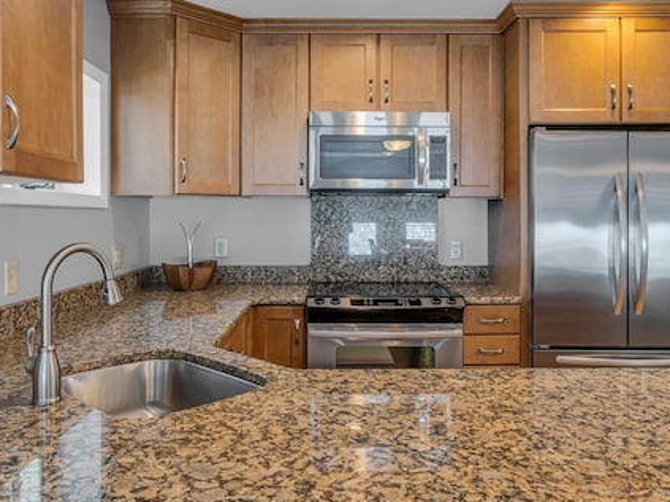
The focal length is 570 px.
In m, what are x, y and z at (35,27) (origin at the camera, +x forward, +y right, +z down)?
(1.30, -0.70, -0.52)

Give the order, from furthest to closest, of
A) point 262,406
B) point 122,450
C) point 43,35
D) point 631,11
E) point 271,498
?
point 631,11 → point 43,35 → point 262,406 → point 122,450 → point 271,498

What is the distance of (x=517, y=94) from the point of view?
2831mm

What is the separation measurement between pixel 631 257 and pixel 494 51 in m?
1.28

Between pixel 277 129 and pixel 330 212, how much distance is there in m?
0.65

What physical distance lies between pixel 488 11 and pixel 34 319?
8.19ft

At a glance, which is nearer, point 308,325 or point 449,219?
point 308,325

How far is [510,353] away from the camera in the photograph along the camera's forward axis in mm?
2841

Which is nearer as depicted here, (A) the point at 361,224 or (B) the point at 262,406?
(B) the point at 262,406

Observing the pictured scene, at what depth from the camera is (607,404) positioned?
1148 mm

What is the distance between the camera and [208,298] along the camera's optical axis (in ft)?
9.28

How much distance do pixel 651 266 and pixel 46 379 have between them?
8.60ft

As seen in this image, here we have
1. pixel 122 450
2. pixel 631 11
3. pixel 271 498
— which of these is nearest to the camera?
pixel 271 498

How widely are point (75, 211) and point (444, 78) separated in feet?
6.40

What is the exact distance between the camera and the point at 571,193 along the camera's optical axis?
2.71 m

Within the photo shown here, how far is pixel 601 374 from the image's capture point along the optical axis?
1385 millimetres

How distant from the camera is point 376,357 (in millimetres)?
2796

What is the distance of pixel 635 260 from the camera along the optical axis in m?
2.69

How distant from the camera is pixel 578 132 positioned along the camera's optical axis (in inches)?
107

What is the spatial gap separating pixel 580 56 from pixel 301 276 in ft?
6.34

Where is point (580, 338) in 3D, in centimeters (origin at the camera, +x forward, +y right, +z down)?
(276, 119, 42)

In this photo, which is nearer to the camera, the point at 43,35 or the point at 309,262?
the point at 43,35

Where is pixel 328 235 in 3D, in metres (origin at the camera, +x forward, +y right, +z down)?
(3.43, -0.04, -0.10)
